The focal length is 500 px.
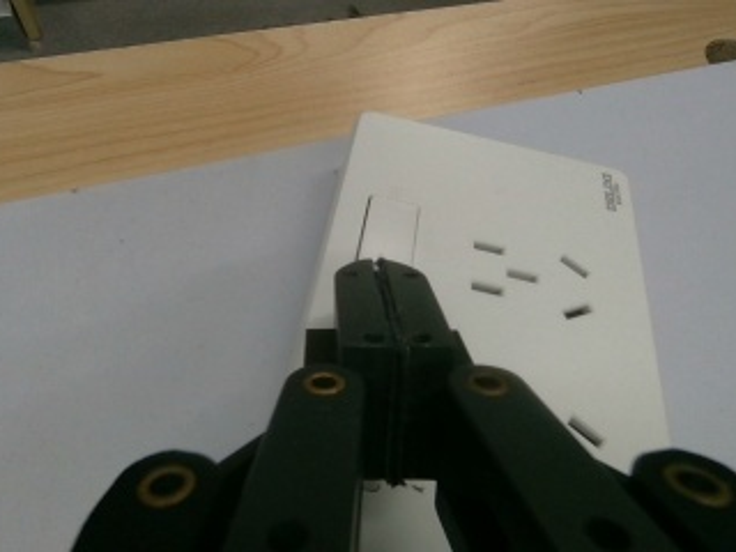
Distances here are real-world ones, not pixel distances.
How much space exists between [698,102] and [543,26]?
0.095m

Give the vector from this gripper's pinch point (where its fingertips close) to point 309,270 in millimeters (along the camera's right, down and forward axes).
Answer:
(-18, -9, 36)

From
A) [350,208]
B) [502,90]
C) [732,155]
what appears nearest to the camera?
[350,208]

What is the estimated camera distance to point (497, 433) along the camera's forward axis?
0.204ft

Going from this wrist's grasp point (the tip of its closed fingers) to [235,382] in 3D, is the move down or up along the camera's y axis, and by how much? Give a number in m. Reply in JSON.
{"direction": "down", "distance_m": 0.021}

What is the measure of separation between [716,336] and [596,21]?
8.30 inches

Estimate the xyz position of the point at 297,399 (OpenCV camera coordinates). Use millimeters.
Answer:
(-9, 16, 66)

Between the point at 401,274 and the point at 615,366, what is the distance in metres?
0.061

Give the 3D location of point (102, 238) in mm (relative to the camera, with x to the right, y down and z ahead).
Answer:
(-80, -11, 143)

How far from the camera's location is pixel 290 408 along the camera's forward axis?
0.210 feet

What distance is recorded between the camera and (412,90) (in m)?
0.238

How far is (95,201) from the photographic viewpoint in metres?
0.149

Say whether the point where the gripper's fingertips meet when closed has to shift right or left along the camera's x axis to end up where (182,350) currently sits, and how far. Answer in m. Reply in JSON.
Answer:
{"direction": "left", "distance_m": 0.049}

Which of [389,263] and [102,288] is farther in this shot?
[102,288]

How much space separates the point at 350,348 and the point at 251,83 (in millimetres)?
182

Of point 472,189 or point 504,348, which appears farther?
point 472,189

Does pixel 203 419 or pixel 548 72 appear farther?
pixel 548 72

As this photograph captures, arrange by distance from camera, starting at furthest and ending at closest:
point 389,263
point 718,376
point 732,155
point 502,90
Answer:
point 502,90
point 732,155
point 718,376
point 389,263

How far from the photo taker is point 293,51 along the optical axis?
237mm

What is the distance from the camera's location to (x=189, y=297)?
0.454 ft

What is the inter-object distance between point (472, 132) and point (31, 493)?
7.03 inches

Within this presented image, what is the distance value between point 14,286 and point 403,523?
0.121m

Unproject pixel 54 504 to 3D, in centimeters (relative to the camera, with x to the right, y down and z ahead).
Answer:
(-7.1, 5.2, 10.6)

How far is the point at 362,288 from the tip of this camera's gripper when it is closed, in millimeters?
21

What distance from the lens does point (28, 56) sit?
104.6cm

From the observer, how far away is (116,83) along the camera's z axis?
206 mm

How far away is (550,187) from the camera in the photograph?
151 mm
